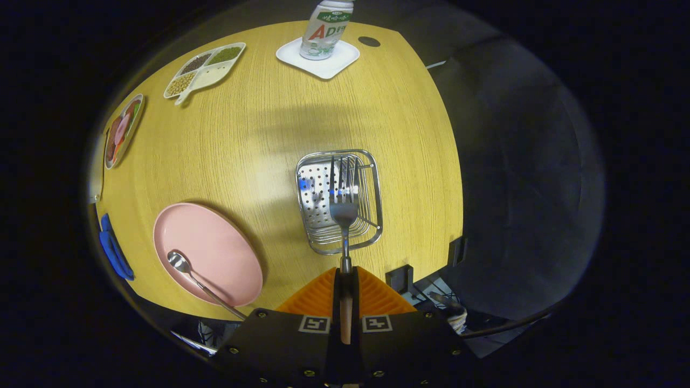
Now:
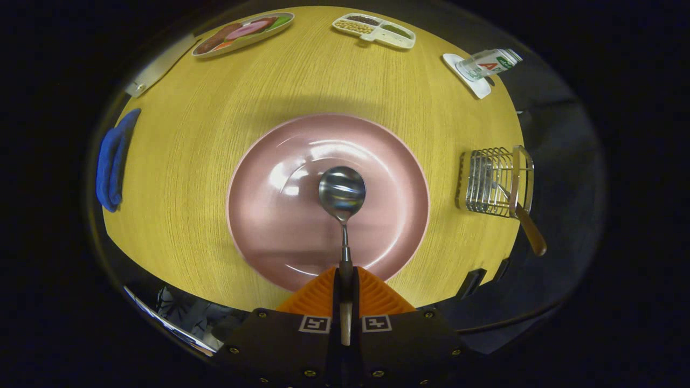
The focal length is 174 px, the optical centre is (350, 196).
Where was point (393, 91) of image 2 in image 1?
[208, 146]
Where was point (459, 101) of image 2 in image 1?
[290, 102]
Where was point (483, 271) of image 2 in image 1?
[409, 267]
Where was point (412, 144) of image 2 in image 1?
[233, 191]
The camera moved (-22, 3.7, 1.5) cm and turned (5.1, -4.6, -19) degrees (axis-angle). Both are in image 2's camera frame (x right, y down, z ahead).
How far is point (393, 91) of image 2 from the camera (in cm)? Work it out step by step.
Same point in image 1: (208, 146)
Lens distortion: too large to triangulate
Depth ≈ 19.2 cm
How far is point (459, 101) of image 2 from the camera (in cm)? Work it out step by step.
Same point in image 1: (290, 102)
Lens distortion: too large to triangulate
Depth ≈ 22.4 cm
